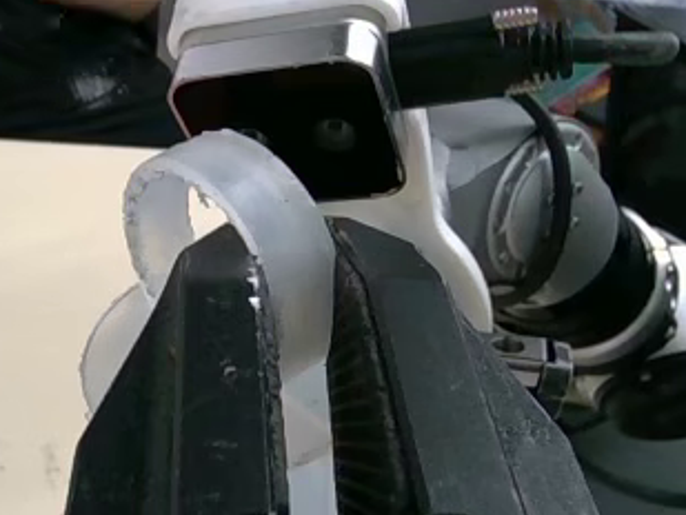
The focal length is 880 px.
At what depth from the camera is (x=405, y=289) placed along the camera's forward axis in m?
0.08

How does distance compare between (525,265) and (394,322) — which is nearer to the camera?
(394,322)

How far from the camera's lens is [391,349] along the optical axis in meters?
0.07

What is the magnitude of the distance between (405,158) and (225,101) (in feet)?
0.12

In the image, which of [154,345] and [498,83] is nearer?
[154,345]

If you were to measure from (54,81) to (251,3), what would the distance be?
0.91 metres

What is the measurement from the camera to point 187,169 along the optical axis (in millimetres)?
99

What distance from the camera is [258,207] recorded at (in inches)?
3.69

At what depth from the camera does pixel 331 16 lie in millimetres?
168

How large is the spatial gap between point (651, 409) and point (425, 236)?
0.20m

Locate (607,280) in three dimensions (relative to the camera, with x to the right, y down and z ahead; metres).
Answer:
(0.088, 0.007, 0.315)

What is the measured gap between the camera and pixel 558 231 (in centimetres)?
28.4

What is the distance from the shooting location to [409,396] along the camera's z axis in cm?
7.0

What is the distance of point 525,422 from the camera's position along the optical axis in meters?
0.07

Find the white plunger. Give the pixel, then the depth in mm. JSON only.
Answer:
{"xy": [234, 214], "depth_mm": 93}

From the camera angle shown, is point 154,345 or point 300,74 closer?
point 154,345

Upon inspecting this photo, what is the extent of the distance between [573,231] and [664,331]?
71mm

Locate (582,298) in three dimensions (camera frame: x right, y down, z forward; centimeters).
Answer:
(8.0, 1.3, 31.5)
